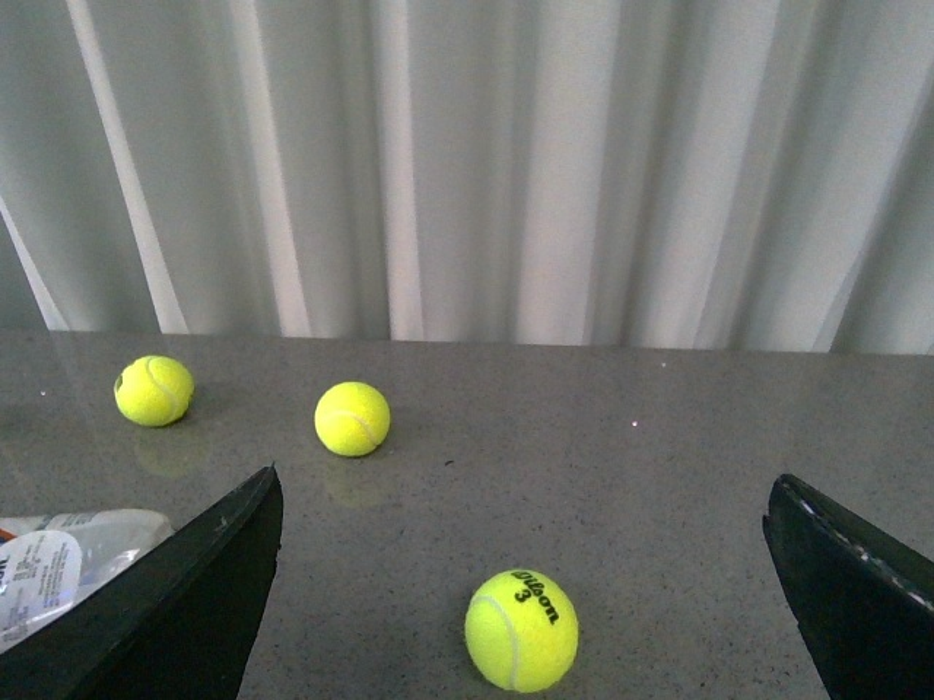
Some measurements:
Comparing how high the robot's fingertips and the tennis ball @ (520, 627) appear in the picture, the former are higher.
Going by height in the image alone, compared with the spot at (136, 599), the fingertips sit higher.
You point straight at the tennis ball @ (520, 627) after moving 2.0 centimeters right and 21.8 centimeters down.
